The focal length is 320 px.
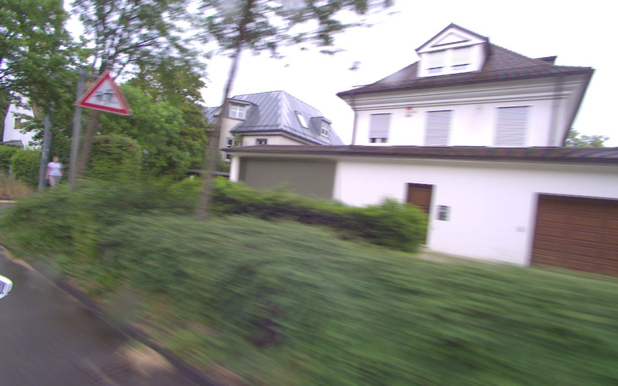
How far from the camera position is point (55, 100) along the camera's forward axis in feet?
38.2

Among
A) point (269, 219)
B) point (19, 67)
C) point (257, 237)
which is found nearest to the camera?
point (257, 237)

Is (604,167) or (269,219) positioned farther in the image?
(604,167)

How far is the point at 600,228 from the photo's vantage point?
9154 millimetres

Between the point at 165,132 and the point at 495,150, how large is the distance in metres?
17.2

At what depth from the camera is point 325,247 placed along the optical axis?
3412mm

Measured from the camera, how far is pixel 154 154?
1796cm

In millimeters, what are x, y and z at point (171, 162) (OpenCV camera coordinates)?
(-8560, -2317, 19503)

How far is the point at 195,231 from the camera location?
164 inches

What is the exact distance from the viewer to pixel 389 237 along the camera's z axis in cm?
593

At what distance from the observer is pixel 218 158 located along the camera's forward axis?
4623 millimetres

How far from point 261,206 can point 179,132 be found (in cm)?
1541

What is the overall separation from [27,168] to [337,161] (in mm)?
17803

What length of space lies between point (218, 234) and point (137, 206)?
2.02 metres

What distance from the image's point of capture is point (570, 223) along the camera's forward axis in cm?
953

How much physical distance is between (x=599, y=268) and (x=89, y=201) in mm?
12778

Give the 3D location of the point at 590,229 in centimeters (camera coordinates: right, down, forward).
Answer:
(818, 79, 928)

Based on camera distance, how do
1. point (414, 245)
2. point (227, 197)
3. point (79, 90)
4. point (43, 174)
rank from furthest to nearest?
point (43, 174)
point (79, 90)
point (227, 197)
point (414, 245)

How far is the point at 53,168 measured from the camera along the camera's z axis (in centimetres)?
1320

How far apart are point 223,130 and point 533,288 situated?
7.06 m

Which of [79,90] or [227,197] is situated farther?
[79,90]

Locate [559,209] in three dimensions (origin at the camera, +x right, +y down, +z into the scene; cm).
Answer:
(761, 22, 972)

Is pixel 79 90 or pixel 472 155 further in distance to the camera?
pixel 79 90
